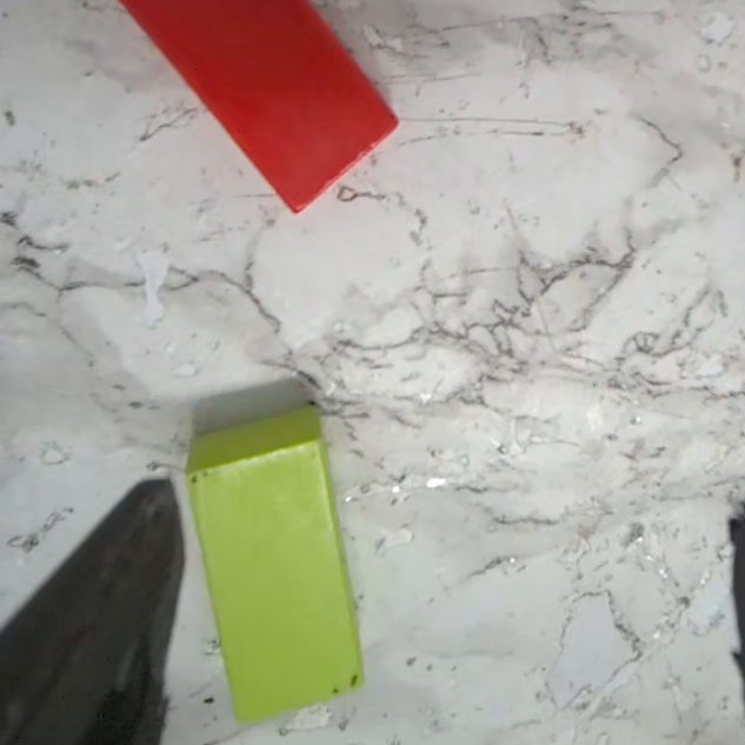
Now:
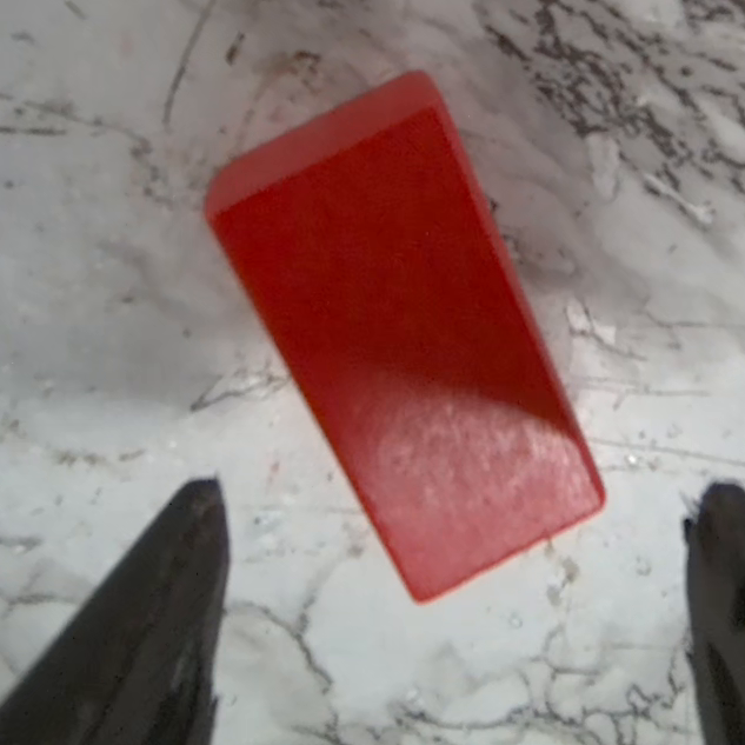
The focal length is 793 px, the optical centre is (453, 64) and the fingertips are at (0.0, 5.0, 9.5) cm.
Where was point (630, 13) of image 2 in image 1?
out of view
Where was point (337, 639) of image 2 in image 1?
[276, 293]
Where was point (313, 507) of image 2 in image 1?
[235, 196]
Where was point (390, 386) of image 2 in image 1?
[251, 86]
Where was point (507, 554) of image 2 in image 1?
[345, 176]
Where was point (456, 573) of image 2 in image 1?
[313, 190]
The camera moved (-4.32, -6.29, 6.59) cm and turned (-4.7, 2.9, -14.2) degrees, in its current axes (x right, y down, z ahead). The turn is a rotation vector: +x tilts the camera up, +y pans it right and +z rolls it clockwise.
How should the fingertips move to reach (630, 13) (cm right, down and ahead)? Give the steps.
Same point in image 1: out of view, so can't triangulate
Depth by eye: about 11.0 cm
Right of the camera = (x - centre x) * depth / focal length = (630 - 453) * 11.0 / 793 = 2.5 cm
Down from the camera = (y - centre y) * depth / focal length = (13 - 64) * 11.0 / 793 = -0.7 cm
Offset = (right, down, depth) - fingertips = (2.5, -0.7, 11.0) - (0.0, 5.0, 9.5) = (2.5, -5.7, 1.5) cm
Between the fingers? no
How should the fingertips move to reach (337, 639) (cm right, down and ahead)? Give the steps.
Same point in image 1: (276, 293)
Lens distortion: small
Corrected for the turn = (276, 293) rotated by (4.7, -2.9, 14.2) degrees = (194, 173)
Shift in y = 173 - 639 = -466 px
Pixels from centre = 173 - 64 = 109 px
Depth = (focal length * move down - pixels from centre * move ahead) / shift = (793 * (-6.29) - 109 * 6.59) / (-466) = (-4987.97 - 718.31) / (-466) = -5706.28 / (-466) = 12.2 cm
Right of the camera: about -1.8 cm
Down from the camera: about 8.3 cm
Offset = (right, down, depth) - fingertips = (-1.8, 8.3, 12.2) - (0.0, 5.0, 9.5) = (-1.8, 3.3, 2.7) cm
Between the fingers? no
